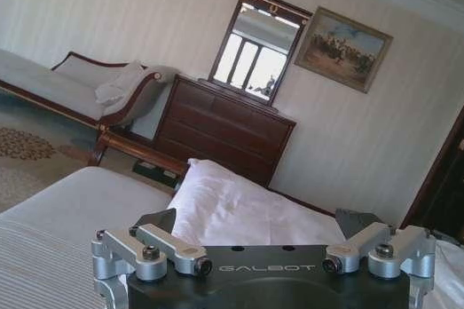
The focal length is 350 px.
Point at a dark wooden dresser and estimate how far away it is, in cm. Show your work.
Location: (207, 123)
Endpoints: (165, 109), (280, 155)
Size in the image = sqrt((280 - 165)^2 + (155 - 109)^2) = 124 px
Physical size: about 111.8 cm
Distance = focal length * physical size / size in the image = 350 * 111.8 / 124 = 315.6 cm
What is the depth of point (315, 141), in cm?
361.0
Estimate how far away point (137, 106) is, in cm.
303.7
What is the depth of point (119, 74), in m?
3.411
